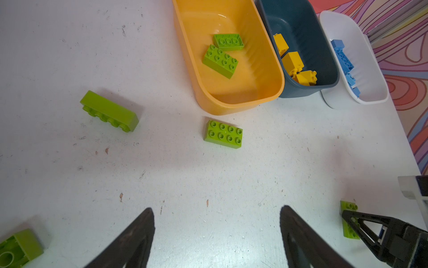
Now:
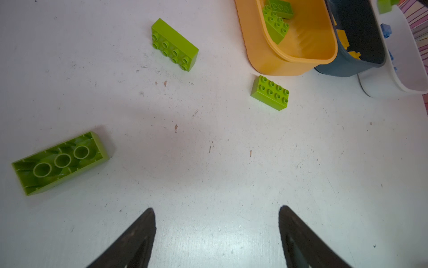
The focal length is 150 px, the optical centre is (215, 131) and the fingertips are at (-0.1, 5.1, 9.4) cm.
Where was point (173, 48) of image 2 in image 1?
[106, 118]
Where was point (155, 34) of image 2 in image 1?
[85, 108]
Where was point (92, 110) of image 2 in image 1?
[23, 201]
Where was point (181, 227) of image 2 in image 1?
out of view
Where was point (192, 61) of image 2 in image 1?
[129, 125]
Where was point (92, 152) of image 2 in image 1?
[18, 256]
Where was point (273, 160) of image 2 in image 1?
[233, 204]
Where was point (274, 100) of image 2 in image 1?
[226, 142]
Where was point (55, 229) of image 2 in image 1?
out of view
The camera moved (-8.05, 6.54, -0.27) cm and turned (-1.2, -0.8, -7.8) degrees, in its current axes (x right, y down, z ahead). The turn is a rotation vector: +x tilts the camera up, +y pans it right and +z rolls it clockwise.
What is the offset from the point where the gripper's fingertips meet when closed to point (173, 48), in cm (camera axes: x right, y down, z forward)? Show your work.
In image 1: (106, 118)
Lens distortion: small
Corrected for the turn = (106, 118) rotated by (1.2, 0.8, 7.8) degrees = (112, 101)
Disparity in x = 112 − 173 = -61 px
Pixels from centre = 112 − 215 = -103 px
Depth = (focal length × move right − pixels from centre × move ahead) ÷ disparity = (150 × (-8.05) − (-103) × (-0.27)) ÷ (-61) = (-1207.5 − 27.81) ÷ (-61) = -1235.31 ÷ (-61) = 20.3 cm
Right of the camera ≈ -5.7 cm
Down from the camera ≈ -10.6 cm
Offset = (right, down, depth) − fingertips = (-5.7, -10.6, 20.3) − (-0.1, 5.1, 9.4) = (-5.6, -15.7, 10.9) cm
If I closed now, would that point be between the fingertips? no
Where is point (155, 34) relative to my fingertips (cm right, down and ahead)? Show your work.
In image 1: (85, 108)
Lens distortion: small
Corrected for the turn = (85, 108) rotated by (1.2, 0.8, 7.8) degrees = (93, 88)
Disparity in x = 93 − 155 = -62 px
Pixels from centre = 93 − 215 = -122 px
Depth = (focal length × move right − pixels from centre × move ahead) ÷ disparity = (150 × (-8.05) − (-122) × (-0.27)) ÷ (-62) = (-1207.5 − 32.94) ÷ (-62) = -1240.44 ÷ (-62) = 20.0 cm
Right of the camera ≈ -8.1 cm
Down from the camera ≈ -12.1 cm
Offset = (right, down, depth) − fingertips = (-8.1, -12.1, 20.0) − (-0.1, 5.1, 9.4) = (-8.0, -17.2, 10.6) cm
If I closed now, would that point be between the fingertips? no
